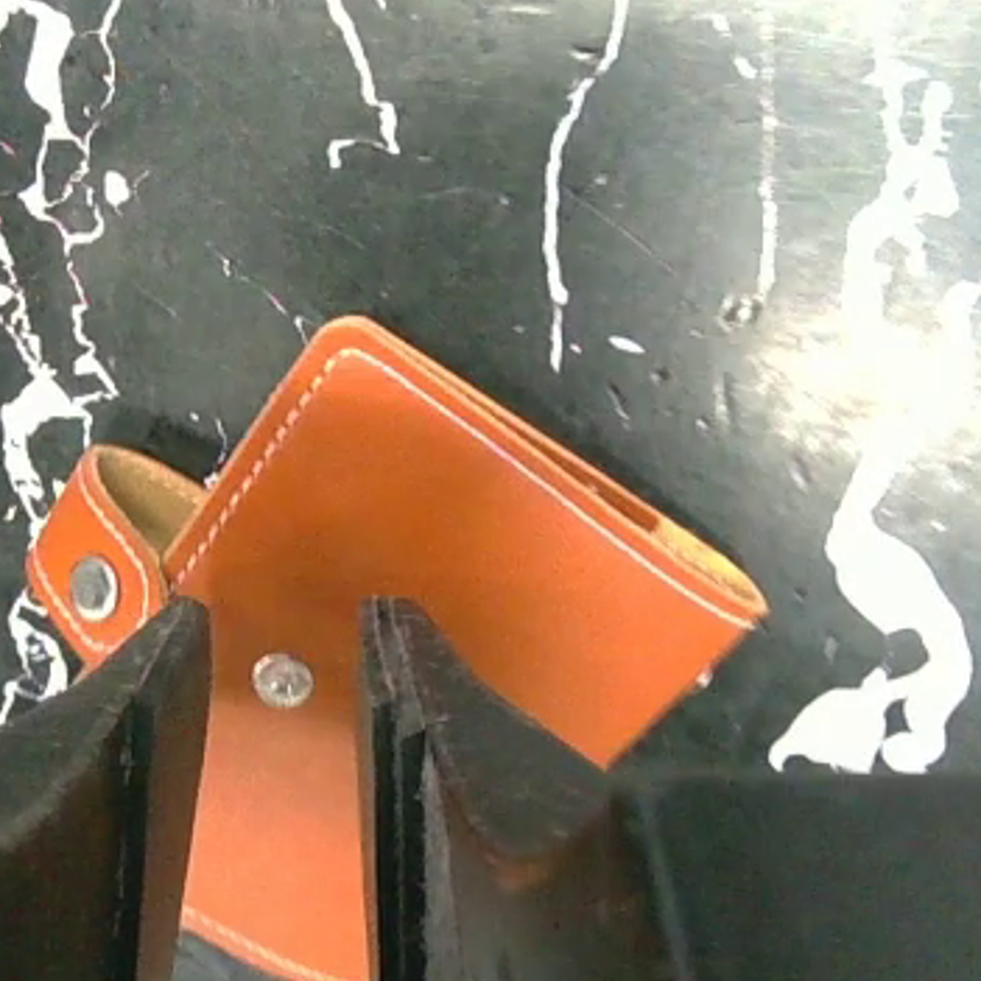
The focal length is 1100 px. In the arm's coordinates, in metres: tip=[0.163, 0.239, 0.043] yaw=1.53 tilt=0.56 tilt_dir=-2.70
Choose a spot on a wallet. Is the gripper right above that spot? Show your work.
Wallet: pixel (378, 482)
Where the gripper would land: (300, 587)
Offset right in the image ≈ 0.010 m
Offset up in the image ≈ 0.015 m
Image right, in the arm's axes = (cos(yaw), sin(yaw)) = (cos(1.53), sin(1.53)) = (0.041, 0.999)
Image up, in the arm's axes = (-sin(yaw), cos(yaw)) = (-0.999, 0.041)
Move = offset right × image right + offset up × image up = 0.010 × (0.041, 0.999) + 0.015 × (-0.999, 0.041) = (-0.015, 0.011) m
Target = tip + move = (0.163, 0.239) + (-0.015, 0.011) = (0.148, 0.250) m
Distance to move = √((-0.015)² + 0.011²) = 0.019 m
Lined up (within 0.02 m)? 0.019 < 0.02, so yes
